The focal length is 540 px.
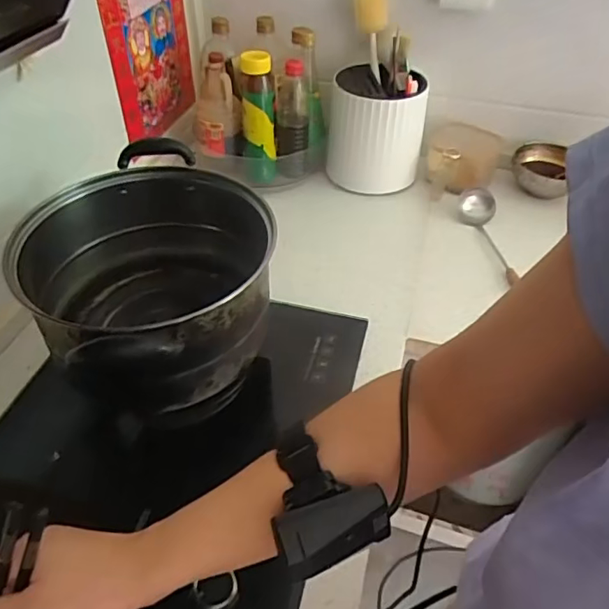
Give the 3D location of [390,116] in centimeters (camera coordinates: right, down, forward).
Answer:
(16.1, -35.1, 97.8)

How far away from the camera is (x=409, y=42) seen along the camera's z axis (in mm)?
969

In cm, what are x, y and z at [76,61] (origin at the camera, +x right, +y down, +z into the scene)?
(-36.8, -39.4, 84.3)

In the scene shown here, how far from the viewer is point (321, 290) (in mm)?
884

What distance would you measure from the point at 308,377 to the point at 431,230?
1.335ft

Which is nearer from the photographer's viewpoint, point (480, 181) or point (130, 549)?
point (130, 549)

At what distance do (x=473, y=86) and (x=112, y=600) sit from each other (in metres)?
1.008

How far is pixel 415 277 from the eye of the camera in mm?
917

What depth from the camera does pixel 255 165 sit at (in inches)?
40.04

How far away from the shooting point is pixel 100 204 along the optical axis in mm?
689

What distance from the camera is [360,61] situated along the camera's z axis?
3.441 ft

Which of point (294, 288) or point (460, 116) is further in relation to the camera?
point (460, 116)

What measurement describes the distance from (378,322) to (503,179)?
1.626ft

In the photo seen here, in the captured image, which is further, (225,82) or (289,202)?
(289,202)

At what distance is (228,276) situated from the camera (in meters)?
0.777

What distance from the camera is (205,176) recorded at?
69.7cm

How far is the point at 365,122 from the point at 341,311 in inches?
14.90

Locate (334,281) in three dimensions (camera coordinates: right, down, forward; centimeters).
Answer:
(5.0, -4.1, 90.3)

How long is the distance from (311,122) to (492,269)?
0.429 meters

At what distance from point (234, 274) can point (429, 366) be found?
45.9 cm

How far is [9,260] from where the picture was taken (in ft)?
1.848

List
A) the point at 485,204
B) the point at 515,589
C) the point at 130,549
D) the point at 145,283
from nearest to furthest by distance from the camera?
the point at 515,589, the point at 130,549, the point at 145,283, the point at 485,204

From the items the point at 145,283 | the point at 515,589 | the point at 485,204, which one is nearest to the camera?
the point at 515,589
